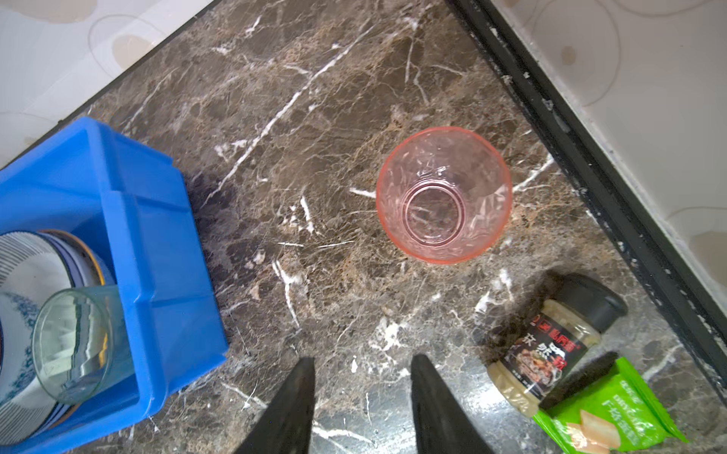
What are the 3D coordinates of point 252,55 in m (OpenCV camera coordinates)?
(-0.137, -0.196, 0.315)

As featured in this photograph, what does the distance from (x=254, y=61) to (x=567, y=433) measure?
459 millimetres

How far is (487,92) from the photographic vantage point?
9.86 inches

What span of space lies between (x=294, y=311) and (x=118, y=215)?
0.551ft

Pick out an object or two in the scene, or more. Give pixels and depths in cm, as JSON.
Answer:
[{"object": "dark-lidded spice jar", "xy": [551, 345], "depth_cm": 18.6}, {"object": "green snack packet", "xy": [606, 416], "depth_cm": 18.8}, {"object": "pink tumbler", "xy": [443, 194], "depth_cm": 24.9}]

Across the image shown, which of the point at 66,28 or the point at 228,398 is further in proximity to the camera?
the point at 66,28

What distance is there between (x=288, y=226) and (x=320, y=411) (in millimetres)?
179

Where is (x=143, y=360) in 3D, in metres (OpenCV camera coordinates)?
(-0.159, 0.093, 0.184)

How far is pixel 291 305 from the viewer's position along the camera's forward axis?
0.884 feet

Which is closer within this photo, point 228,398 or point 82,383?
point 82,383

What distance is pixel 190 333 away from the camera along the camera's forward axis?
23.3 cm

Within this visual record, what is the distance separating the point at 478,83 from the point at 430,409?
27.3cm

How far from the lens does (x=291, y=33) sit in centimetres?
30.6

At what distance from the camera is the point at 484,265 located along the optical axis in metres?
0.23

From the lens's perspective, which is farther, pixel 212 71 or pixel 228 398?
pixel 212 71

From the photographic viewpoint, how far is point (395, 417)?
0.24 m

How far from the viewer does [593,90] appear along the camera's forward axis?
0.25m

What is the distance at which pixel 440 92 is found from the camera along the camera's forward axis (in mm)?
261
